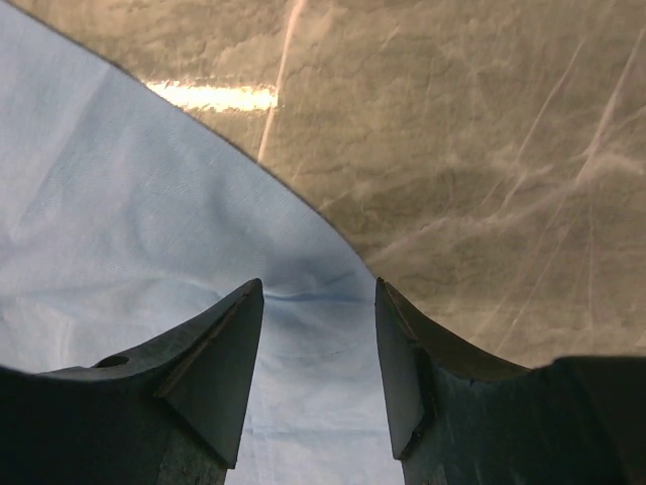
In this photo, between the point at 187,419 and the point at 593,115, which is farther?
the point at 593,115

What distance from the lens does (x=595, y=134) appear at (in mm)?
143

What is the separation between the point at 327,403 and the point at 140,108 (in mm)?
153

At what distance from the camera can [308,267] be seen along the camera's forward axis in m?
0.168

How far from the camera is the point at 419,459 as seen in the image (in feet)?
0.239

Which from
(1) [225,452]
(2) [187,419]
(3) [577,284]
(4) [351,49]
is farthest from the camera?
(3) [577,284]

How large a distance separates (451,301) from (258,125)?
0.107 meters

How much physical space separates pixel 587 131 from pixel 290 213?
0.115 metres

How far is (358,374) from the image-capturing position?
185 mm

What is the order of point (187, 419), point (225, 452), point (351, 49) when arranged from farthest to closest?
1. point (351, 49)
2. point (225, 452)
3. point (187, 419)

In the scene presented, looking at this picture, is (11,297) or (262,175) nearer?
(262,175)

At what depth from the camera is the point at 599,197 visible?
0.151m

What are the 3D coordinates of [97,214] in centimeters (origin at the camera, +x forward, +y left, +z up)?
(16.6, 9.9, 1.1)

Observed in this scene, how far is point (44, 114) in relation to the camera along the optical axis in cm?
15.3

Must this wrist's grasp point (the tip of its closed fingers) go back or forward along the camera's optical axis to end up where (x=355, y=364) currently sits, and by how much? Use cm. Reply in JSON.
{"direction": "forward", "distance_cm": 3.4}

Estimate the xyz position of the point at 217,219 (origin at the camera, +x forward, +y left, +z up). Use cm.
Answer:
(16.4, 4.7, 0.9)

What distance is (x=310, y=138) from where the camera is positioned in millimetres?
150

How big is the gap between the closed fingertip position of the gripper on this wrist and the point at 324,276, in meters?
0.021

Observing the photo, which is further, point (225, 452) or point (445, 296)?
point (445, 296)

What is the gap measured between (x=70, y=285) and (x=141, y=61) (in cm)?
10.5

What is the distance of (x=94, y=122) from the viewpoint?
0.502 feet

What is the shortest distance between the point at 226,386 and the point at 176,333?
19 mm

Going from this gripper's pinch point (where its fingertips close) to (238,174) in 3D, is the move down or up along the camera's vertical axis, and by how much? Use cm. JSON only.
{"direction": "up", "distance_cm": 4.4}

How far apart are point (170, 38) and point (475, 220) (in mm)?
133

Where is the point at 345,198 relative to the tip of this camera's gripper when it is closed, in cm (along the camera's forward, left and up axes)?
(0.8, -1.1, 3.5)

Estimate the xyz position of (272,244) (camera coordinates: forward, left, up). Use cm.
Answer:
(16.6, 2.5, -0.1)

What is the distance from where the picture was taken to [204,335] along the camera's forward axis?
0.091m
